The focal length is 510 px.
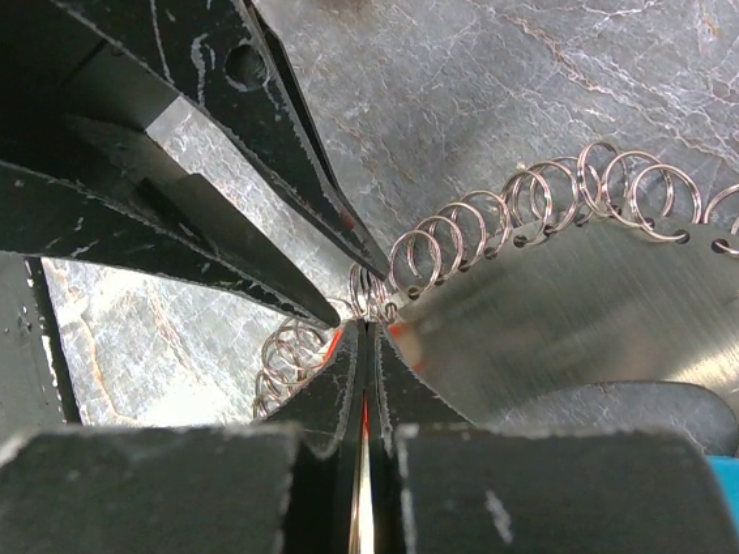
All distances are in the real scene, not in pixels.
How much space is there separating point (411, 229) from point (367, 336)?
58 mm

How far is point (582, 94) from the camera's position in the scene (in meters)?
0.163

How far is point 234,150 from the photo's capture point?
216mm

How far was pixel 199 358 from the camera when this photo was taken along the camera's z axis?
0.210 m

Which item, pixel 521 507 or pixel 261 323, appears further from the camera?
pixel 261 323

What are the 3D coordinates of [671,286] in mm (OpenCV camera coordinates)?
(88, 3, 147)

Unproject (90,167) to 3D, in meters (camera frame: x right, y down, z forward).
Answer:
(-0.056, -0.022, 0.101)

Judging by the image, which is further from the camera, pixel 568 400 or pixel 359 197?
pixel 359 197

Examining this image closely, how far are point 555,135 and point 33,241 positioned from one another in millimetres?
148

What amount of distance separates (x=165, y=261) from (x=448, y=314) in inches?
3.69

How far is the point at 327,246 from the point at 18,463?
0.530 ft

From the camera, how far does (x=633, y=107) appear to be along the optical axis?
0.157m

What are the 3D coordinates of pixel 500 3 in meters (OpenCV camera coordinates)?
(0.047, -0.098, 0.178)

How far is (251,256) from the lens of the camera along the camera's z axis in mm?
140

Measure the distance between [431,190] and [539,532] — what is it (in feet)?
0.514

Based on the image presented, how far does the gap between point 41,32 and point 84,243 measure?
38 mm

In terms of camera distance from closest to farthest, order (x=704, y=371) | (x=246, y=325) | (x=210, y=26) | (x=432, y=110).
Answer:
(x=210, y=26)
(x=704, y=371)
(x=432, y=110)
(x=246, y=325)

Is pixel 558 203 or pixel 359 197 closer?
pixel 558 203

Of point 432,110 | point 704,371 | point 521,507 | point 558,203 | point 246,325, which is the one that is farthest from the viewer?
point 246,325

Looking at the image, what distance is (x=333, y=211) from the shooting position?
12.3 cm

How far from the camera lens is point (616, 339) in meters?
0.151

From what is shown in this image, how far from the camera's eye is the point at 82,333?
23.8cm

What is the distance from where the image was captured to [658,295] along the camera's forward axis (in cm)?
14.8
